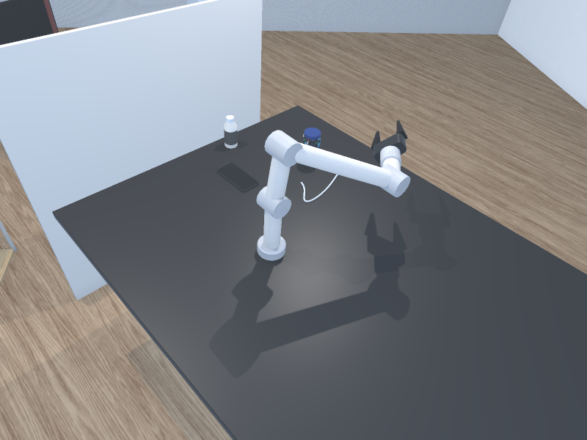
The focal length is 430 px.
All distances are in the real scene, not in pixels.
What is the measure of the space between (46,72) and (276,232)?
911mm

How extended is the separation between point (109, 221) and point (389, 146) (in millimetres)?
883

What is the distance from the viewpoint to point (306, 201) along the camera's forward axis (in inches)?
57.88

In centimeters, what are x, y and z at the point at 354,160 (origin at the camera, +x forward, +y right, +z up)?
(111.8, 15.7, 15.5)

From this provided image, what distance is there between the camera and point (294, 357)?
41.79 inches

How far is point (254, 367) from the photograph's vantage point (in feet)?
3.396

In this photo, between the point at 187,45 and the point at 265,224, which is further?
the point at 187,45

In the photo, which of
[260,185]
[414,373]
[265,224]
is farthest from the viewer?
[260,185]

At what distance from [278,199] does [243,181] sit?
16.45 inches

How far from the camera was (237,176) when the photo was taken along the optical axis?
5.036 ft

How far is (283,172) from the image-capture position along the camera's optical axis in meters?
1.082

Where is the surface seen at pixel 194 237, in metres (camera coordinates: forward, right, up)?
(1.321, -0.302, -0.055)

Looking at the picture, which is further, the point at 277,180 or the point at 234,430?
the point at 277,180

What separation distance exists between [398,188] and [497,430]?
610 millimetres

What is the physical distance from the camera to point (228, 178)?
1523mm

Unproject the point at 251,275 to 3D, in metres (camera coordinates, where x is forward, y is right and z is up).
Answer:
(1.234, -0.121, -0.158)

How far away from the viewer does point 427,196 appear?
60.66 inches

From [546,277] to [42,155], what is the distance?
170.8 centimetres

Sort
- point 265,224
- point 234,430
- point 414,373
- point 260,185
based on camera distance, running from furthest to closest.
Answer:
point 260,185
point 265,224
point 414,373
point 234,430

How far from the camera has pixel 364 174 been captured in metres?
1.121

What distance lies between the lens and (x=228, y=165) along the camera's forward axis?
5.173 feet

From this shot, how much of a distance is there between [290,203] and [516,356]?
70.5 centimetres

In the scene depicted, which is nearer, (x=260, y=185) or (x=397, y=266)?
(x=397, y=266)
